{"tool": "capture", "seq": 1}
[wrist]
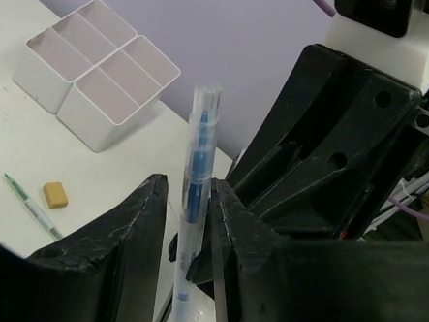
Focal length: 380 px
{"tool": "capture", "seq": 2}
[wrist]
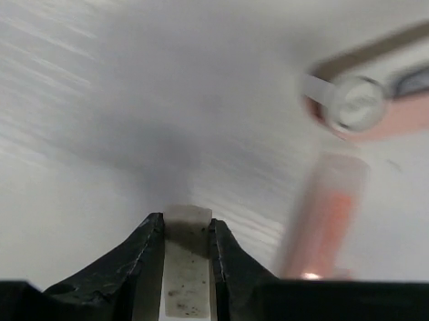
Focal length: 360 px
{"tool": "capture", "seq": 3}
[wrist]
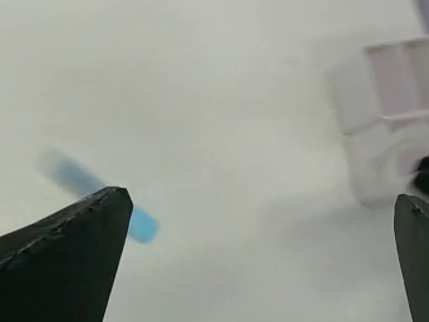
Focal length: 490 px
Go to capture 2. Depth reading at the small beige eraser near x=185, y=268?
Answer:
About 0.15 m from the camera.
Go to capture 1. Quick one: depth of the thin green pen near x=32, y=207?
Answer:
The thin green pen near x=32, y=207 sits about 0.46 m away.
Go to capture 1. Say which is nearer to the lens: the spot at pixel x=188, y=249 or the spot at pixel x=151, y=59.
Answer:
The spot at pixel x=188, y=249 is the nearer one.
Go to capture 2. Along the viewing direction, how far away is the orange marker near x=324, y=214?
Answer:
0.18 m from the camera.
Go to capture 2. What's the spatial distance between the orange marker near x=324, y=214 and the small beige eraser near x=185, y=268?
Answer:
Straight line: 0.08 m.
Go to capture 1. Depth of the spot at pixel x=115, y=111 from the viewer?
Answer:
About 0.59 m.
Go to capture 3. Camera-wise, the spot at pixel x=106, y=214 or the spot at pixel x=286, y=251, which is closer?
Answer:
The spot at pixel x=106, y=214 is the nearer one.
